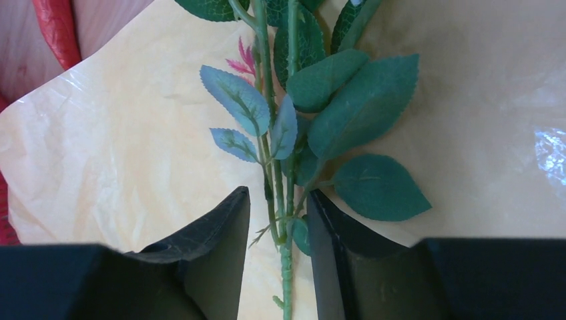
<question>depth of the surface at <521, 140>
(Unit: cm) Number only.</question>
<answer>9.3</answer>
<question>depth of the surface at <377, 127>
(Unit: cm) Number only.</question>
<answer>11.2</answer>
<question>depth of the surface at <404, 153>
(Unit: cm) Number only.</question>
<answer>11.4</answer>
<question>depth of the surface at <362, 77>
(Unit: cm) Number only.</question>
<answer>10.8</answer>
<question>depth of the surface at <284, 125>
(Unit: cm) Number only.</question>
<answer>12.3</answer>
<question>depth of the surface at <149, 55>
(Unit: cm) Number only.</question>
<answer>19.3</answer>
